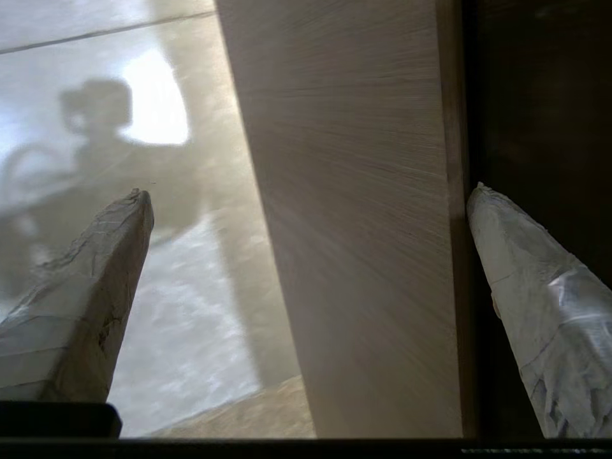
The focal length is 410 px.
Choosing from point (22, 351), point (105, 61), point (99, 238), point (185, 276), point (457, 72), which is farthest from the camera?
point (185, 276)

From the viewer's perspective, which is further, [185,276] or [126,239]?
[185,276]

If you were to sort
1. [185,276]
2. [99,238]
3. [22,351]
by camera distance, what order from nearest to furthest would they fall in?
[22,351]
[99,238]
[185,276]

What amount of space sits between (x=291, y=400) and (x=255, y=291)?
0.203m

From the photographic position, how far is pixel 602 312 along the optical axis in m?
0.073

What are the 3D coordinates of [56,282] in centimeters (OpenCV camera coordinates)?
(-5.0, 1.1, 7.9)

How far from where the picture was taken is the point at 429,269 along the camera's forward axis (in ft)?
0.464

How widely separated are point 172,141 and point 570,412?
53.3 cm

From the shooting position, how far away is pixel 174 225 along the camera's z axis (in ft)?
1.859

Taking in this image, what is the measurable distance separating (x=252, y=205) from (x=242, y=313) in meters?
0.174

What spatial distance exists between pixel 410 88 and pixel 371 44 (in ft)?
0.080

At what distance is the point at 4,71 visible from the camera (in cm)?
44.5

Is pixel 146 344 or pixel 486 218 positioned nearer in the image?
pixel 486 218

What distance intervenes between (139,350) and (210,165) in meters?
0.296

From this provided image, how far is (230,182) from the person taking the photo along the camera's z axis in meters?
0.578

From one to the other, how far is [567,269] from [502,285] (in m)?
0.014

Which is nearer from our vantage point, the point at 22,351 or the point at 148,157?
the point at 22,351

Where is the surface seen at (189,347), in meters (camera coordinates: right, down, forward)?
(-0.181, 0.183, 0.628)

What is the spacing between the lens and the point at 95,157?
0.505 m

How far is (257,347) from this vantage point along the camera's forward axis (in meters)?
0.675

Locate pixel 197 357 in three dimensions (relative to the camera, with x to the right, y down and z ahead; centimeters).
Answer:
(-17.1, 20.1, 63.8)

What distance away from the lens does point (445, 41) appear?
0.114 meters

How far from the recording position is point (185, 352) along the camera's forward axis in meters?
0.628
